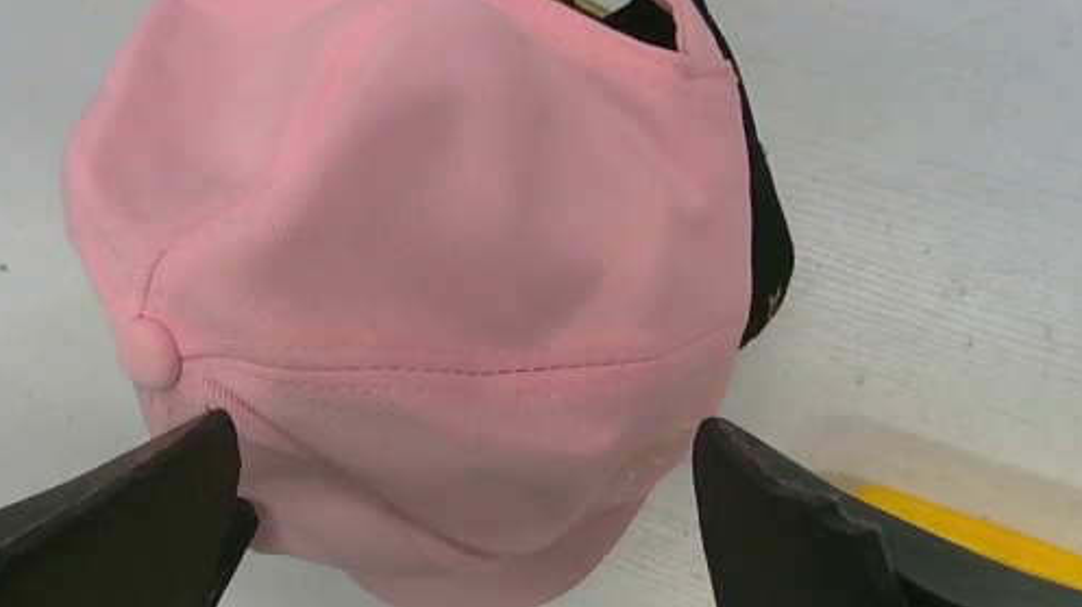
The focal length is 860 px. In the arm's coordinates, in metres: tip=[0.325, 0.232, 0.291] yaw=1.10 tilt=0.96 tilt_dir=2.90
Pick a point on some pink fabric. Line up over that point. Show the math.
Pink fabric: at (408, 218)
Going straight down, the gripper lands at: (522, 424)
Error right in the picture ≈ -0.016 m
Error up in the picture ≈ 0.041 m
Picture right, in the arm's axes = (cos(yaw), sin(yaw)) = (cos(1.10), sin(1.10)) = (0.454, 0.891)
Picture up, in the arm's axes = (-sin(yaw), cos(yaw)) = (-0.891, 0.454)
Move = error right · picture right + error up · picture up = -0.016 · (0.454, 0.891) + 0.041 · (-0.891, 0.454) = (-0.044, 0.004) m
Target = tip + move = (0.325, 0.232) + (-0.044, 0.004) = (0.281, 0.236) m
Length of the move = √((-0.044)² + 0.004²) = 0.044 m
Lined up before the move (within 0.02 m)? 0.044 ≥ 0.02, so no
